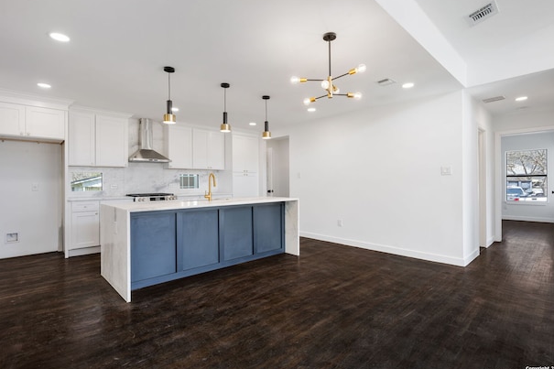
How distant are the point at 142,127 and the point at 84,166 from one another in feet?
4.12

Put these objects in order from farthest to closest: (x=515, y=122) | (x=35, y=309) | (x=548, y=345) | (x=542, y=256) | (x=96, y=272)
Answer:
(x=515, y=122)
(x=542, y=256)
(x=96, y=272)
(x=35, y=309)
(x=548, y=345)

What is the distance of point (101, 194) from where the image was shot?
5.06 metres

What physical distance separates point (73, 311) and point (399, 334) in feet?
9.32

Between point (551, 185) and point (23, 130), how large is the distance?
11.9m

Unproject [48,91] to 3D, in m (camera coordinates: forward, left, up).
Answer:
(3.80, 3.18, 1.30)

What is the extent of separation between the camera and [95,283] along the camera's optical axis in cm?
326

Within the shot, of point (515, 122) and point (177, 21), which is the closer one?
point (177, 21)

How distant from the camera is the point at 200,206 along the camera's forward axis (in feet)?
10.7

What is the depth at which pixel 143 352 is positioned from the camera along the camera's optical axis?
1.94 meters

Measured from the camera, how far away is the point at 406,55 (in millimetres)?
2870

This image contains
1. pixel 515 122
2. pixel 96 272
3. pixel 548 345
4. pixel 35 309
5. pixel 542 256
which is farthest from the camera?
pixel 515 122

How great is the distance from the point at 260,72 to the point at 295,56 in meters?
0.56

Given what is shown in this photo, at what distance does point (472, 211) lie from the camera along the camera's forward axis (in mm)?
4241

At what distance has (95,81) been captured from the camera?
3428mm

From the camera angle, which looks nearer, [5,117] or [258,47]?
[258,47]

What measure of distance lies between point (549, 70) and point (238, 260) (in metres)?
4.47

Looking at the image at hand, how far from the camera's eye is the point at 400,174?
452 cm

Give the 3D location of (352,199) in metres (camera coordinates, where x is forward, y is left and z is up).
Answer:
(5.15, -1.37, -0.27)

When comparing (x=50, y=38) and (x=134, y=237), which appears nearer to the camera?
(x=50, y=38)

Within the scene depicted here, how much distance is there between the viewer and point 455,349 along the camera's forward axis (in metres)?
2.02

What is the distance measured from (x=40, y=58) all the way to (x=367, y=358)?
13.2ft

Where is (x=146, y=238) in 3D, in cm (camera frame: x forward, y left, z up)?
(308, 146, -60)
